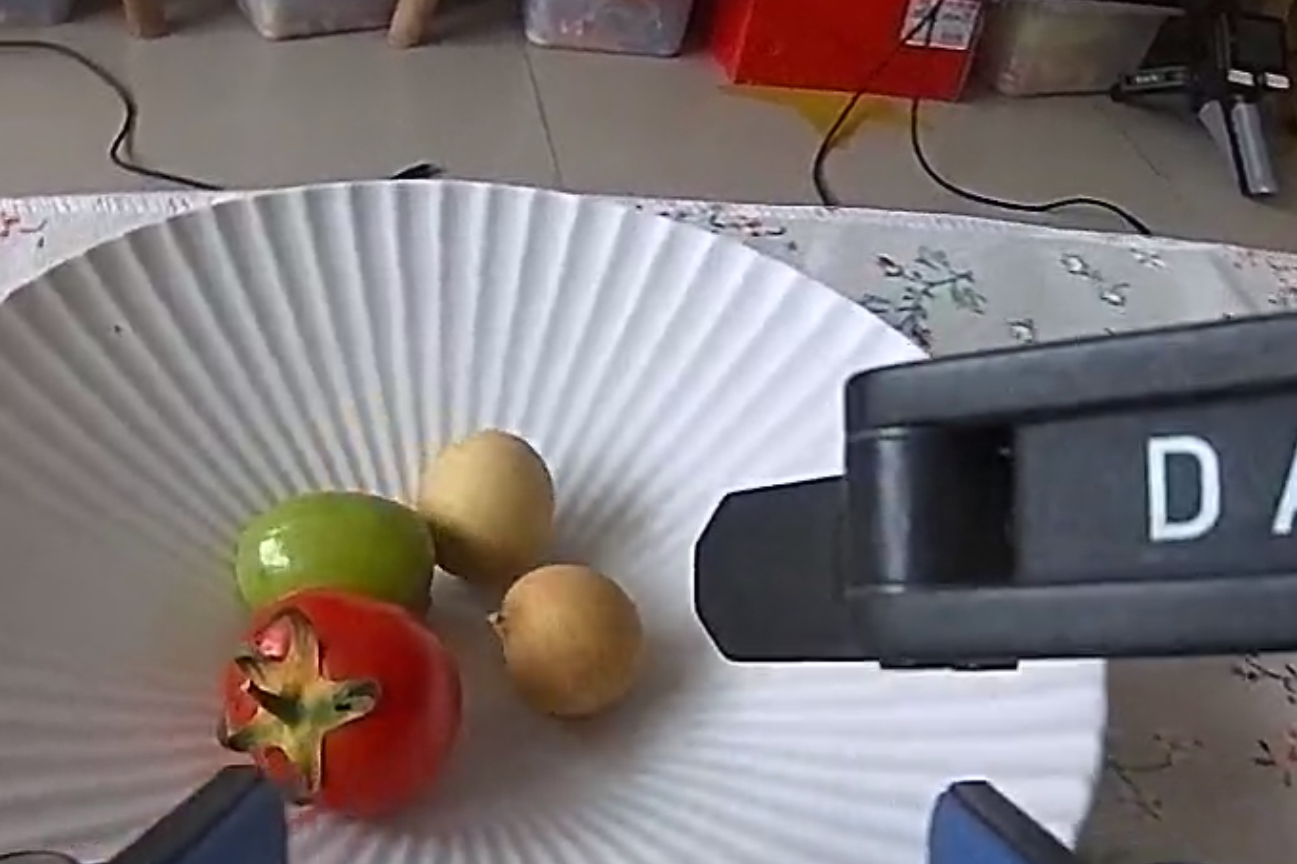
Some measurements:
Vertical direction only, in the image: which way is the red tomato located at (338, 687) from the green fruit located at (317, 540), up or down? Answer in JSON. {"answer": "down"}
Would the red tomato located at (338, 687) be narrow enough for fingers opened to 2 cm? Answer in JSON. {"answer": false}
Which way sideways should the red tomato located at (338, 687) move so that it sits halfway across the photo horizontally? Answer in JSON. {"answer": "right"}
